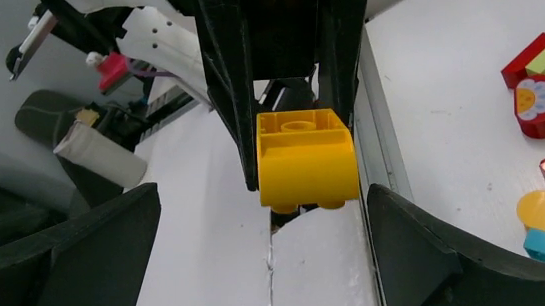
- If a plan requires the red flower-printed brick at pixel (534, 99) to be right of the gripper in the camera view, is that requirement met?
- Yes
- If you sort the lego at pixel (306, 166) and the red flower-printed brick at pixel (534, 99) by negative x ascending, which is at index 0, the lego at pixel (306, 166) or the red flower-printed brick at pixel (534, 99)?
- The red flower-printed brick
